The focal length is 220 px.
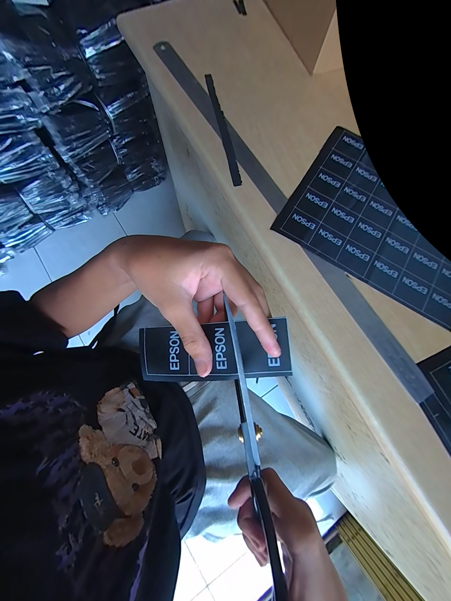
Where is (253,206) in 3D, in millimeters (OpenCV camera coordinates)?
(37, -125, 292)

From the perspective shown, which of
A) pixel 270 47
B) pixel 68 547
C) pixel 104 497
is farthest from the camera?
pixel 270 47

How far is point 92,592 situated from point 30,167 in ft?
3.61

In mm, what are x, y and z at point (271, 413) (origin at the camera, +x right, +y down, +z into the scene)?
(104, 256, 496)

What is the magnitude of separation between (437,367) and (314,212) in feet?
0.77

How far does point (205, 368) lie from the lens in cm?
16.2

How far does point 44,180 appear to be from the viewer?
83.8cm

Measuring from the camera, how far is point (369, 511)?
48.3 centimetres

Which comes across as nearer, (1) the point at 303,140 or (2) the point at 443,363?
(2) the point at 443,363

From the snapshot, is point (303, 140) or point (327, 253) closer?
point (327, 253)

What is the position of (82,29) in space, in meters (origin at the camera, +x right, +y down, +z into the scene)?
(-0.378, -0.718, 0.578)

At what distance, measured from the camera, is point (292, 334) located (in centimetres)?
39.4

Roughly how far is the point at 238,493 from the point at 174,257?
0.21 m

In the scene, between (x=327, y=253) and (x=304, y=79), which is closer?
(x=327, y=253)

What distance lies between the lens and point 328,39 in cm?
31.2

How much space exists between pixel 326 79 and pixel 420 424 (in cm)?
50.7

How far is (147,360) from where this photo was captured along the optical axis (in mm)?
187

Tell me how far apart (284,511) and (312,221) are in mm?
305

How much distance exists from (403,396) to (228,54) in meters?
0.56

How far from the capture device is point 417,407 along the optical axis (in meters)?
0.24

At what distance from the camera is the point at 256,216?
0.945 feet

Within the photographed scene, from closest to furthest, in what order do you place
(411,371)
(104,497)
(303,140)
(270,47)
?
1. (104,497)
2. (411,371)
3. (303,140)
4. (270,47)

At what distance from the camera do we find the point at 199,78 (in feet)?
1.13
